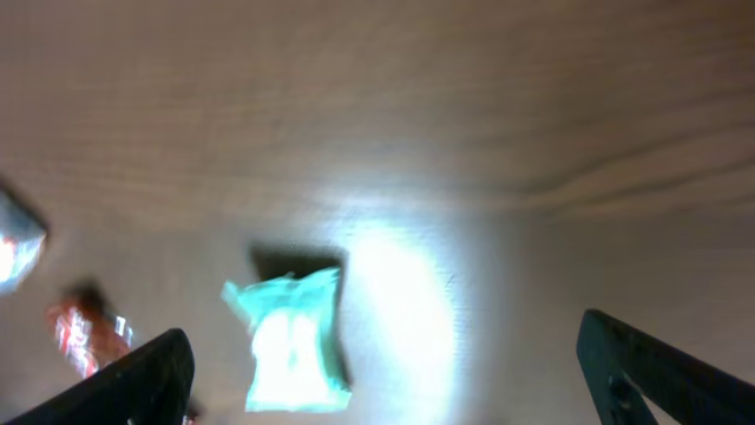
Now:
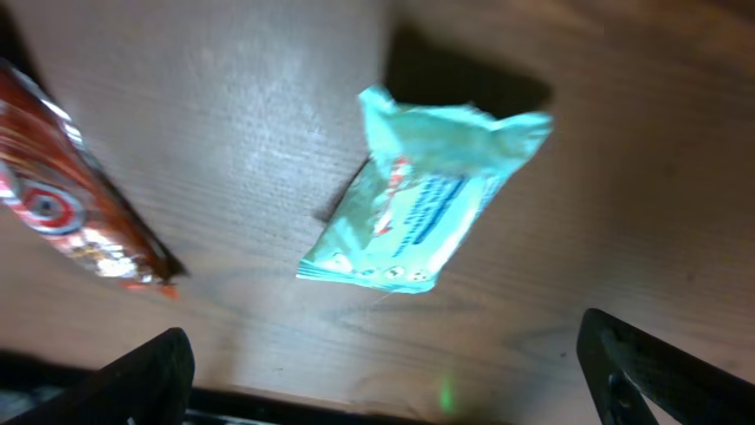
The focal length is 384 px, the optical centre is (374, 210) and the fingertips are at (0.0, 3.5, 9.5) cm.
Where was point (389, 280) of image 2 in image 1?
[302, 402]
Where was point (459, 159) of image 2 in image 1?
[286, 306]
